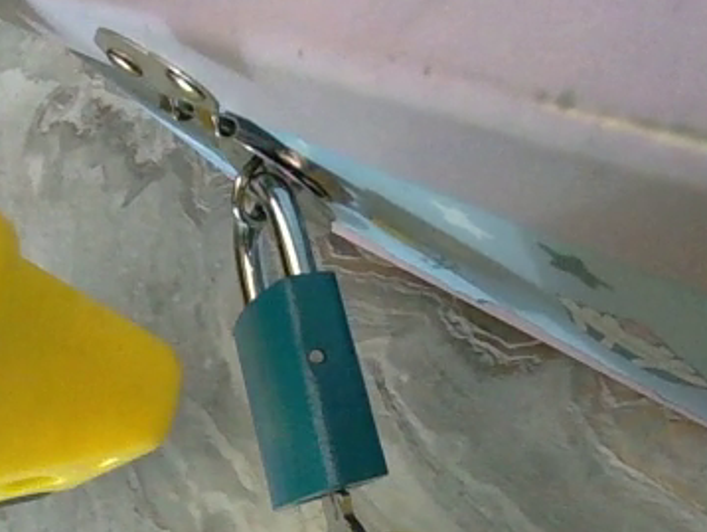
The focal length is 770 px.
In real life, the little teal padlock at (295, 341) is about 0.04 m long.
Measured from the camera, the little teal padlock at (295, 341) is 0.09 m away.
